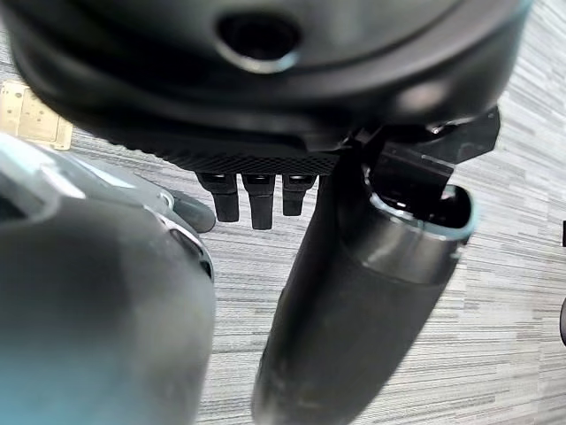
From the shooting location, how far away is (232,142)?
0.187 feet

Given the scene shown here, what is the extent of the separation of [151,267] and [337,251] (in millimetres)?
101

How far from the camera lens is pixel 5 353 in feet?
0.208

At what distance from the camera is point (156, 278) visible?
0.126 metres

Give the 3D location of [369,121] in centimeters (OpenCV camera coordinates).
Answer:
(1.5, -2.0, 5.4)

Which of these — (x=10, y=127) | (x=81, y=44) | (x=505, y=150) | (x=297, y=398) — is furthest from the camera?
(x=505, y=150)

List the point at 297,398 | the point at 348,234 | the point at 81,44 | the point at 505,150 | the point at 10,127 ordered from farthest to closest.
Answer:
1. the point at 505,150
2. the point at 10,127
3. the point at 297,398
4. the point at 348,234
5. the point at 81,44

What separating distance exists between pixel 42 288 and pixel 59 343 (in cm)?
1.9

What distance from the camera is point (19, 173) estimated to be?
0.112 m

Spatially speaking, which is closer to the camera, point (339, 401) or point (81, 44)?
point (81, 44)

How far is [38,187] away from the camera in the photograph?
0.370ft

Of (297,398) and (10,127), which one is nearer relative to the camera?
(297,398)

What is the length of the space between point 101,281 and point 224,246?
0.461 m

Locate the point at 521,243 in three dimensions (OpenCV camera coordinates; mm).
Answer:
(713, 64, 847)

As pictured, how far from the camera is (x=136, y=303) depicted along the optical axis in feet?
0.349

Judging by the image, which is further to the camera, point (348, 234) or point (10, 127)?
point (10, 127)

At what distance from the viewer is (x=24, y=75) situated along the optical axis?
4.7cm

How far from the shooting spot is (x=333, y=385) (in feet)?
0.273

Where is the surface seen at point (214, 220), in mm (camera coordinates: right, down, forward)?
(-167, -4, 551)

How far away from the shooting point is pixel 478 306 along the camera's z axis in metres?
0.819

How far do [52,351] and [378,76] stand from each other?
10.4cm

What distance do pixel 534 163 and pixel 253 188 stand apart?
1060mm
